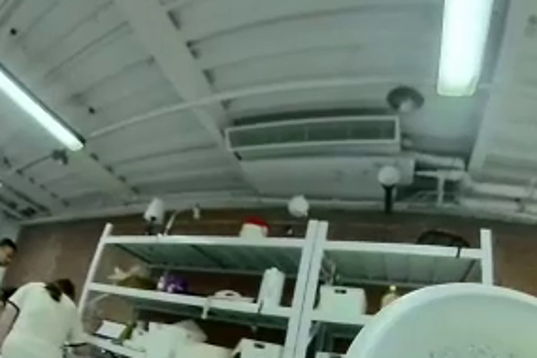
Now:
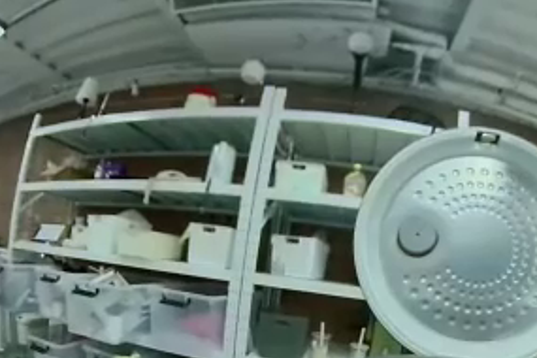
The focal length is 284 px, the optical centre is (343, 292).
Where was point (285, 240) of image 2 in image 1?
[328, 356]
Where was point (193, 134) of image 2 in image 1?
[246, 256]
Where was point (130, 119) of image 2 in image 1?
[193, 242]
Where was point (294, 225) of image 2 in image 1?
[336, 342]
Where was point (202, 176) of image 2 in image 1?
[255, 297]
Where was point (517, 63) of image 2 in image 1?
[530, 169]
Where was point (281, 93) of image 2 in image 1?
[323, 226]
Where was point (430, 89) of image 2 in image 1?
[454, 207]
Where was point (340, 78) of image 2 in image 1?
[373, 204]
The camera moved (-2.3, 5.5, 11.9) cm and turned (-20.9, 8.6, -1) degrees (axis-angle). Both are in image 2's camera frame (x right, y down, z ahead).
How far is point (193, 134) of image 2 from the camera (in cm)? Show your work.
Match in image 1: (246, 256)
Lens distortion: too large to triangulate
Depth by eye ≈ 153.8 cm
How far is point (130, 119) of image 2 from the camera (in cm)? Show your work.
Match in image 1: (193, 242)
Lens distortion: too large to triangulate
Depth by eye ≈ 130.0 cm
